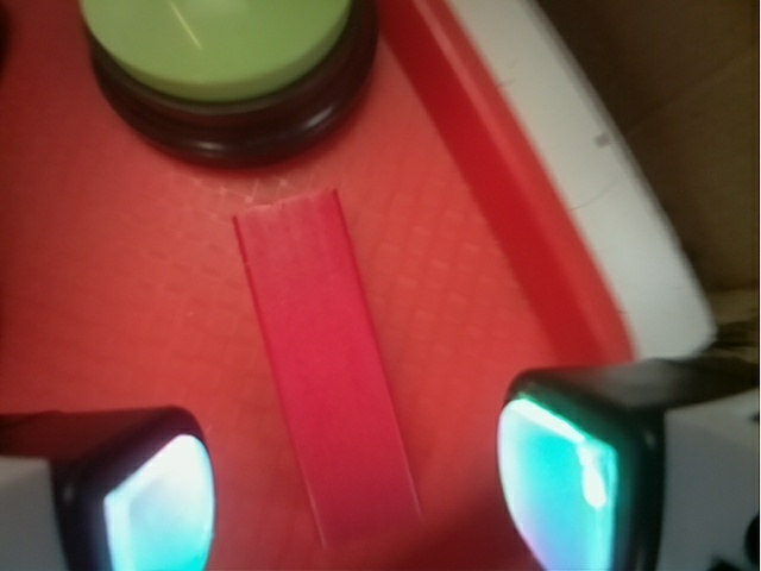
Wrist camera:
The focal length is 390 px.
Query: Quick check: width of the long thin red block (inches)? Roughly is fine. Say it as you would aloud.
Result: one inch
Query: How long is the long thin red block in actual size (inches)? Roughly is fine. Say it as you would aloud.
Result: four inches
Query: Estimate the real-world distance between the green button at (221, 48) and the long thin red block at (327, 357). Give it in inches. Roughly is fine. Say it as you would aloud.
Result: three inches
